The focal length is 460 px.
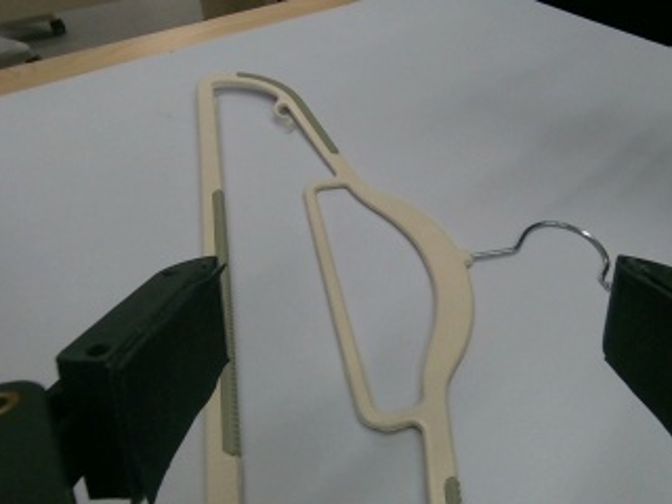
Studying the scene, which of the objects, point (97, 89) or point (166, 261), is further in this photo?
point (97, 89)

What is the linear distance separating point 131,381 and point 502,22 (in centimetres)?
51.7

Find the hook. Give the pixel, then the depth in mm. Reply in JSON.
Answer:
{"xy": [551, 223], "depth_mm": 255}

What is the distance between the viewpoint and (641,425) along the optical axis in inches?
6.87

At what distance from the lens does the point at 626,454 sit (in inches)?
6.58

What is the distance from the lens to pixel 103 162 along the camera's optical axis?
292 millimetres

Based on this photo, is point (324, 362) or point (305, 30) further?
point (305, 30)

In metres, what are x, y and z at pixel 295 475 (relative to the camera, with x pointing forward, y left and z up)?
(0.165, 0.015, -0.081)

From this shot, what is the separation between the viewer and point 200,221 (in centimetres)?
25.7

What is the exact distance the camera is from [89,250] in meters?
0.241

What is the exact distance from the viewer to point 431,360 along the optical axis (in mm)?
189

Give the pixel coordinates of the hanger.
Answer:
(446,288)

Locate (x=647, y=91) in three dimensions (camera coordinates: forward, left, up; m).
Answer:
(0.366, -0.264, 0.136)

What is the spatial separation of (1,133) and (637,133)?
0.443 metres

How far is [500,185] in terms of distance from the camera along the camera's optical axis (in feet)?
0.918

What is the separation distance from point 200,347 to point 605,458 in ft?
0.538

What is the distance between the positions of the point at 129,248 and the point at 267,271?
7.4 centimetres

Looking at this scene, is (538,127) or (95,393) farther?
(538,127)

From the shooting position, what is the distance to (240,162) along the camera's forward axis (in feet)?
0.965
